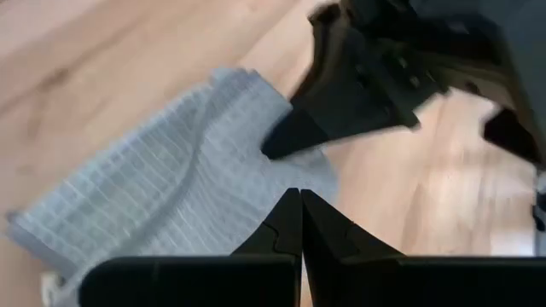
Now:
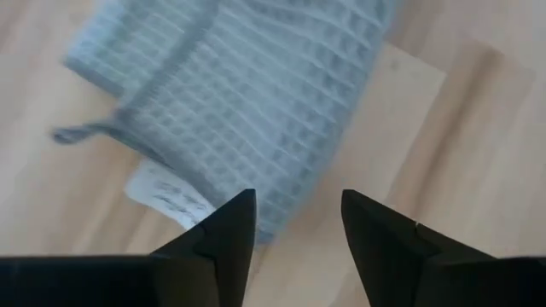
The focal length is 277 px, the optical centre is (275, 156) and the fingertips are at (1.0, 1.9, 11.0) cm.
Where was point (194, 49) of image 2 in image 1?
[163, 224]
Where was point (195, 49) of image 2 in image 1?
[163, 225]
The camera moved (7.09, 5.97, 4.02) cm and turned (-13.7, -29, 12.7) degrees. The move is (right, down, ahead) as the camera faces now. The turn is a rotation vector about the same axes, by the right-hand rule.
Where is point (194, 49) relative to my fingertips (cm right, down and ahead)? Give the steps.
In image 1: (163, 224)
Lens distortion: small
Corrected for the turn = (163, 224) rotated by (13.7, 29, -12.7) degrees = (318, 160)
Parallax in x = 318 - 194 = 124 px
Pixels from centre = 318 - 275 = 43 px
Depth = (focal length * move right - pixels from centre * move ahead) / parallax = (277 * 7.09 - 43 * 4.02) / 124 = (1963.93 - 172.86) / 124 = 1791.07 / 124 = 14.4 cm
Right of the camera = (x - centre x) * depth / focal length = (194 - 275) * 14.4 / 277 = -4.2 cm
Down from the camera = (y - centre y) * depth / focal length = (49 - 156) * 14.4 / 277 = -5.6 cm
From the fingertips = (right, down, depth) - fingertips = (-4.2, -5.6, 14.4) - (1.0, 1.9, 11.0) = (-5.2, -7.5, 3.4) cm
Would the fingertips close on that exact spot? no
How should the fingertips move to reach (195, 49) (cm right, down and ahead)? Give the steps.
In image 1: (163, 225)
Lens distortion: small
Corrected for the turn = (163, 225) rotated by (13.7, 29, -12.7) degrees = (319, 160)
Parallax in x = 319 - 195 = 124 px
Pixels from centre = 319 - 275 = 44 px
Depth = (focal length * move right - pixels from centre * move ahead) / parallax = (277 * 7.09 - 44 * 4.02) / 124 = (1963.93 - 176.88) / 124 = 1787.05 / 124 = 14.4 cm
Right of the camera = (x - centre x) * depth / focal length = (195 - 275) * 14.4 / 277 = -4.2 cm
Down from the camera = (y - centre y) * depth / focal length = (49 - 156) * 14.4 / 277 = -5.6 cm
From the fingertips = (right, down, depth) - fingertips = (-4.2, -5.6, 14.4) - (1.0, 1.9, 11.0) = (-5.2, -7.5, 3.4) cm
Would the fingertips close on that exact spot? no
